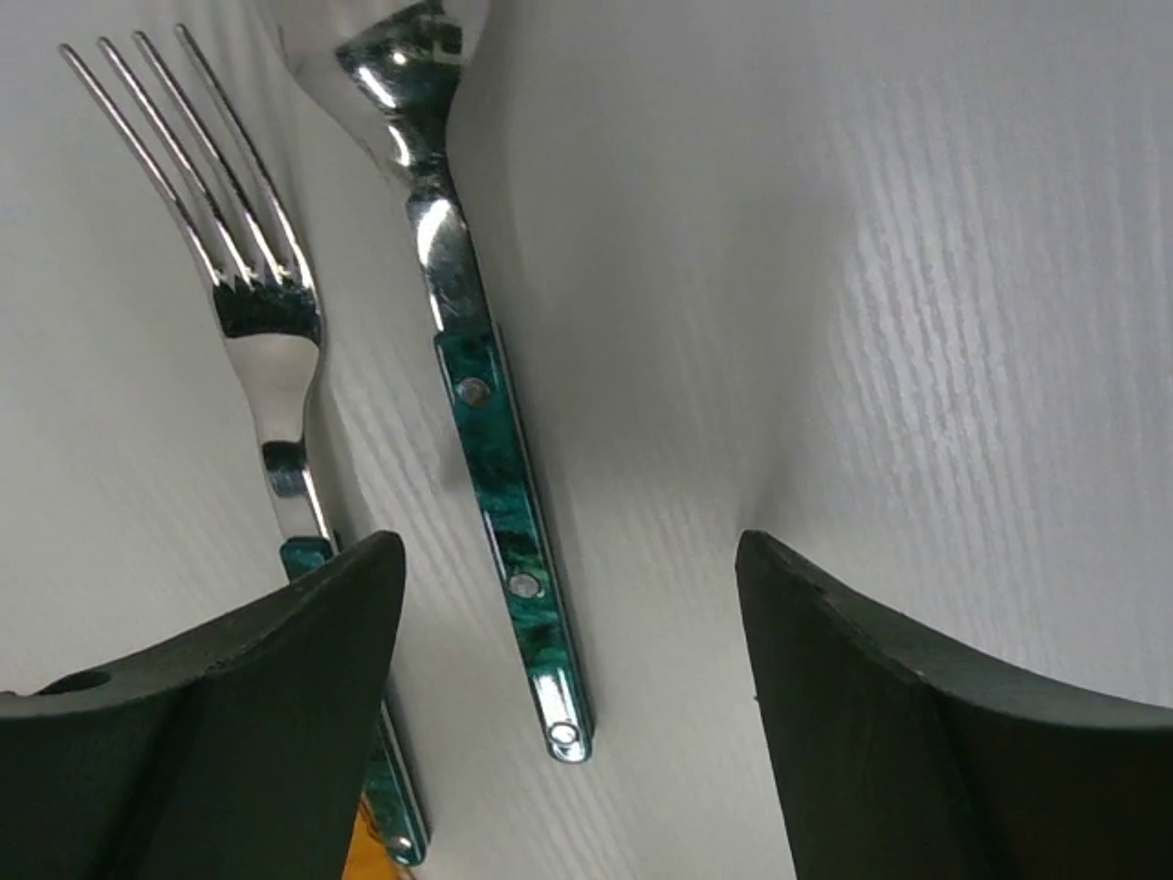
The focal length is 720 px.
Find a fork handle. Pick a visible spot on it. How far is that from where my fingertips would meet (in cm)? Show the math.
Where the fingertips would meet: at (568, 543), depth: about 14.9 cm
Fork handle: at (470, 352), depth: about 13.7 cm
Forward = object depth - fingertip depth = 13.7 - 14.9 = -1.2 cm
Right of the fingertips: about -1.8 cm
Down from the fingertips: about -3.8 cm
Distance = sqrt(forward^2 + right^2 + down^2) = sqrt((-1.2)^2 + (-1.8)^2 + (-3.8)^2) = 4.4 cm
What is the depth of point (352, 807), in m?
0.115
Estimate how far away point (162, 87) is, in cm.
12.8
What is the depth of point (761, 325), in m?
0.132
